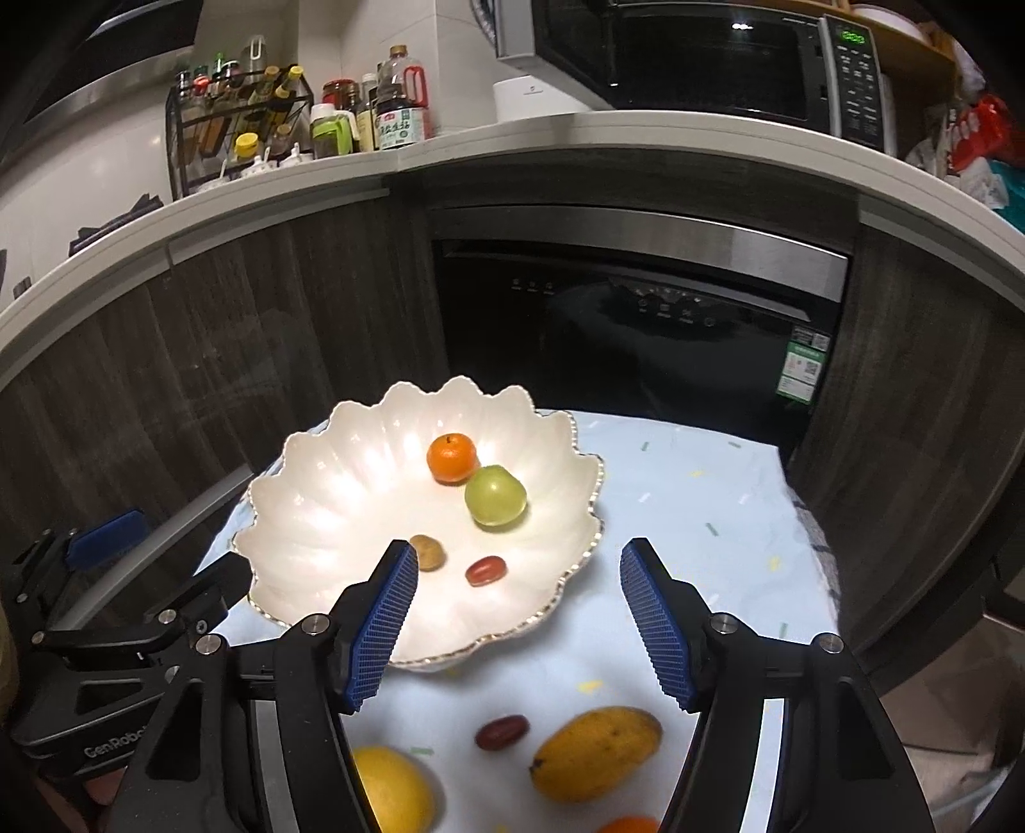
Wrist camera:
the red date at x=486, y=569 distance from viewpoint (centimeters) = 27
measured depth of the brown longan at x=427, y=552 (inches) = 11
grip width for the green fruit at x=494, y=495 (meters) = 0.05
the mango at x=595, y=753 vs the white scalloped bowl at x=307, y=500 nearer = mango
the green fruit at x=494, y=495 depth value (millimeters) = 288
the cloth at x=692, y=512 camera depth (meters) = 0.32
